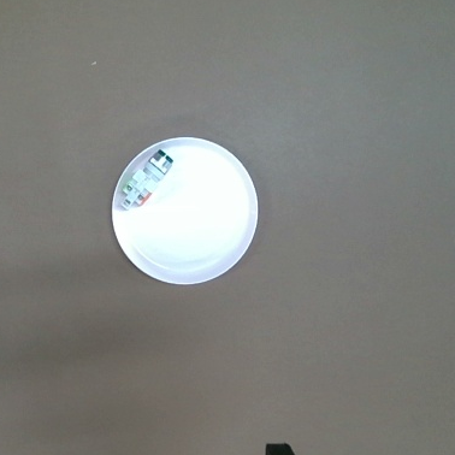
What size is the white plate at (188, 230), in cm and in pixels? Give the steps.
Real span: about 18.5 cm
Edge pixels: (184, 137), (184, 284)
Span in the image = 284 - 137 = 147 px
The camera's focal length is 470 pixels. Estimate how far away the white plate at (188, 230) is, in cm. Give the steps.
Depth = focal length * real span / span in the image = 470 * 18.5 / 147 = 59.1 cm
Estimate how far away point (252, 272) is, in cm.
61.6
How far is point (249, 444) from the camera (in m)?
0.66
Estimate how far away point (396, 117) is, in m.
0.57
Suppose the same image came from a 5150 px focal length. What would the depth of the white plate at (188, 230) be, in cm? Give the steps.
Depth = focal length * real span / span in the image = 5150 * 18.5 / 147 = 648.1 cm
